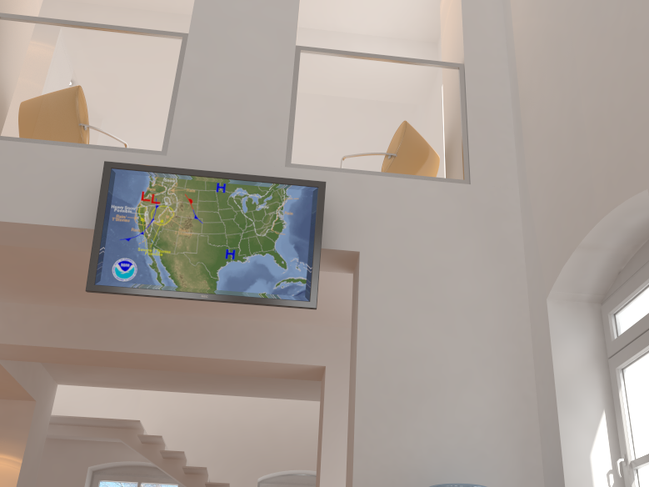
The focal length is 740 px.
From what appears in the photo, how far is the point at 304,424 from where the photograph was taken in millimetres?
10701

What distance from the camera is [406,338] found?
459cm

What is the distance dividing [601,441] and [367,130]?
2591mm

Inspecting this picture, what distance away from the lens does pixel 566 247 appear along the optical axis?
166 inches

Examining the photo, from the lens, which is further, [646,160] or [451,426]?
[451,426]

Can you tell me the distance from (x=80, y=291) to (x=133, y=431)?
146 inches

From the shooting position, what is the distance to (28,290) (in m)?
6.74

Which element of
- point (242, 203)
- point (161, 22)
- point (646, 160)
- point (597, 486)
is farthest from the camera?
point (161, 22)

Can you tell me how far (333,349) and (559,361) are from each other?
3.11 m

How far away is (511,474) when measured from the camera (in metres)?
4.27

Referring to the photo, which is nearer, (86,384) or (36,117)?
(36,117)

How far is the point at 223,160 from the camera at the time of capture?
5060 millimetres

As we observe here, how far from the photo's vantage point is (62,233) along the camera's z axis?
190 inches

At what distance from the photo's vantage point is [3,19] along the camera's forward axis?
546 centimetres

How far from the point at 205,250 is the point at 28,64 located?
2013mm

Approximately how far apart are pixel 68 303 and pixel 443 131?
387 cm

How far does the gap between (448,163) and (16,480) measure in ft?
20.0

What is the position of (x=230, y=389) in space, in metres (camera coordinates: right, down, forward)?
(-1.17, 1.83, 9.32)

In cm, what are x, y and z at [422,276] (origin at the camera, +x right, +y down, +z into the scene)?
(64, 21, 480)

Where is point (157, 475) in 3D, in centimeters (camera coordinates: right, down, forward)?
(-235, 327, 1055)

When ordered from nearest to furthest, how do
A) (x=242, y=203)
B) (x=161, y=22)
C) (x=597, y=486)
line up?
(x=597, y=486) → (x=242, y=203) → (x=161, y=22)

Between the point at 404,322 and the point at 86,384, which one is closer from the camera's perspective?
the point at 404,322

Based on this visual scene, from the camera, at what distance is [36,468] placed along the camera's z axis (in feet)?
29.1
